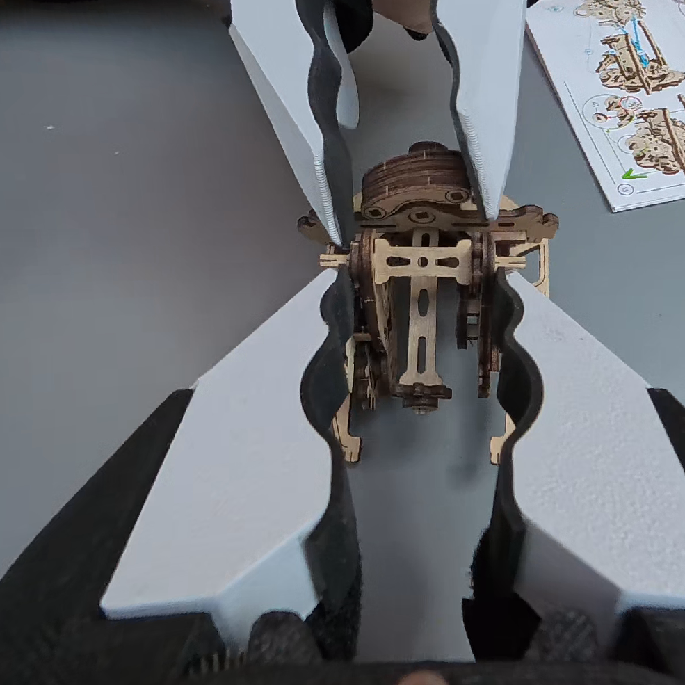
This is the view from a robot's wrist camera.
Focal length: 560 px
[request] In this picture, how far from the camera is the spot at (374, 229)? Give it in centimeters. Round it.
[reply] about 16 centimeters
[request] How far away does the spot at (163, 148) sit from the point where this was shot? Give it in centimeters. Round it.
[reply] about 29 centimeters
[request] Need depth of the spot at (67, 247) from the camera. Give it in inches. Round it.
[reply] about 10 inches
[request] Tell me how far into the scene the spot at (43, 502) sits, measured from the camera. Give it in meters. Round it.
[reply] about 0.21 meters
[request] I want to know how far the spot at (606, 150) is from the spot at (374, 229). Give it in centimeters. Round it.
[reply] about 14 centimeters
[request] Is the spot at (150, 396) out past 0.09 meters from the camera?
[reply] yes
